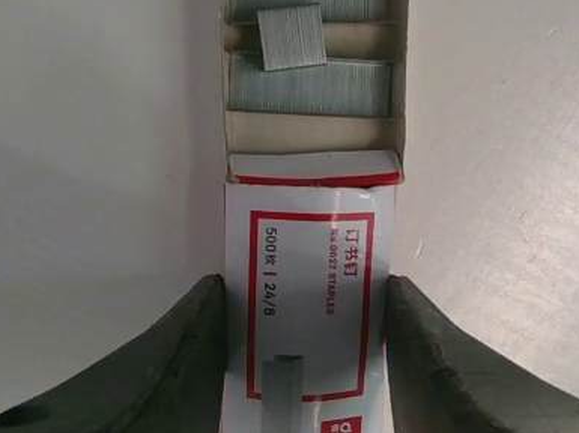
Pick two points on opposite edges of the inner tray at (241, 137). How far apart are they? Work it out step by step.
Actual size ≈ 3.9 cm
Edges: (222, 4), (406, 10)
Apparent size = √((406 − 222)² + (10 − 4)²) = 184 px
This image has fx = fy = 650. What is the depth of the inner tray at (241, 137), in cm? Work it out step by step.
Depth = focal length × actual size / apparent size = 650 × 3.9 / 184 = 13.8 cm
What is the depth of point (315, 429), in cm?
14.6
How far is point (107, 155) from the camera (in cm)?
14.4
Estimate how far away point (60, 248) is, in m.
0.15
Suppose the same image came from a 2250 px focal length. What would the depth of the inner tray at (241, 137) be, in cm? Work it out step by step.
Depth = focal length × actual size / apparent size = 2250 × 3.9 / 184 = 47.7 cm
